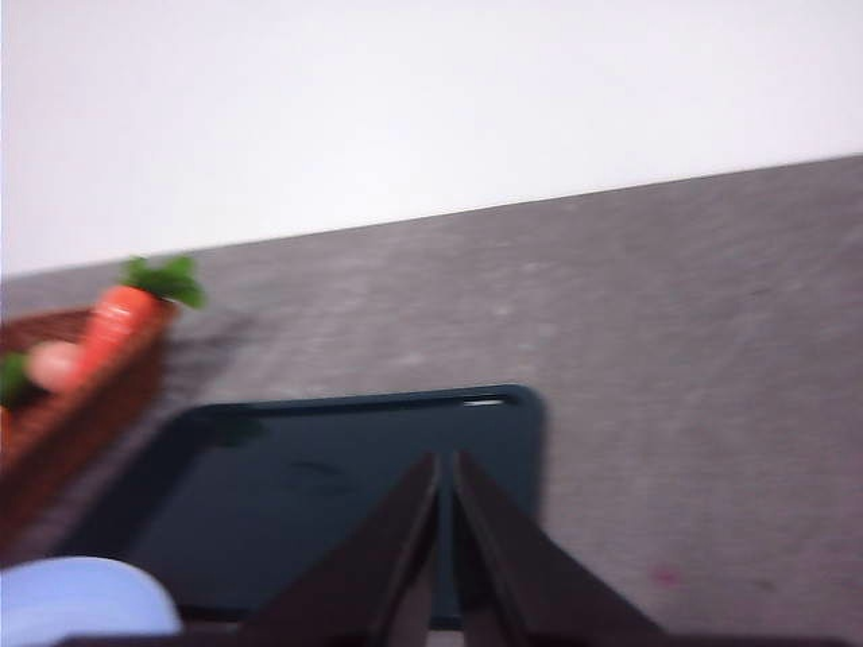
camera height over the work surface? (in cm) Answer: 22.7 cm
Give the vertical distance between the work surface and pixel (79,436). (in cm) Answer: 2.7 cm
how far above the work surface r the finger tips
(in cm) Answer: 14.5 cm
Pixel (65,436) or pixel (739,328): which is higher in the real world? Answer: pixel (65,436)
